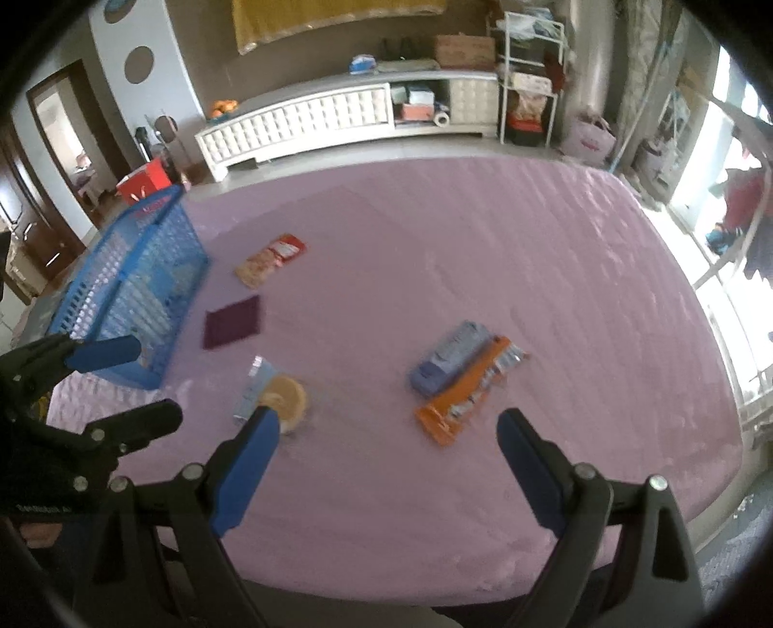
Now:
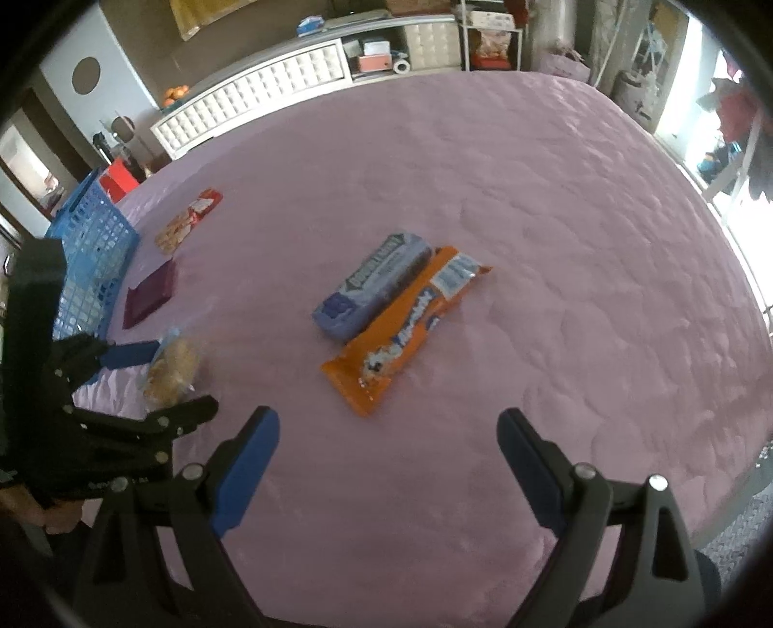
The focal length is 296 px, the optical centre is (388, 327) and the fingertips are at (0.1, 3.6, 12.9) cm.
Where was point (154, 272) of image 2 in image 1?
[238, 303]
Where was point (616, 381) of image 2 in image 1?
[602, 435]
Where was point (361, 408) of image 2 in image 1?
[443, 443]
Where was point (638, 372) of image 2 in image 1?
[618, 431]
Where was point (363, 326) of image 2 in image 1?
[447, 386]
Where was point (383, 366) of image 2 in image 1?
[461, 415]
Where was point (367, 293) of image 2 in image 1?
[450, 363]
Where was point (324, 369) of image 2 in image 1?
[415, 414]
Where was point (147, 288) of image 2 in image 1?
[232, 317]
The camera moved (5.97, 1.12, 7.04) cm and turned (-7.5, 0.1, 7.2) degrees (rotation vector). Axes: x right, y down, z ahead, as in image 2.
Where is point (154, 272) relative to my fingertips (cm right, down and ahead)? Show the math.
Match in image 1: (238, 303)
Lens distortion: too large to triangulate
Depth by eye ≈ 22.1 cm
Right of the camera ≈ -23.1 cm
Down from the camera ≈ -5.4 cm
Offset = (right, down, depth) − fingertips = (-23.1, -5.4, 22.1) − (0.1, 3.6, 12.9) = (-23.2, -9.0, 9.2) cm
Between the fingers? no
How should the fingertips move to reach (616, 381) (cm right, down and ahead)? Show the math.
Match in image 1: (602, 435)
Lens distortion: too large to triangulate
Depth by eye ≈ 12.4 cm
Right of the camera ≈ 12.5 cm
Down from the camera ≈ 2.9 cm
Offset = (right, down, depth) − fingertips = (12.5, 2.9, 12.4) − (0.1, 3.6, 12.9) = (12.4, -0.7, -0.5) cm
Between the fingers? no
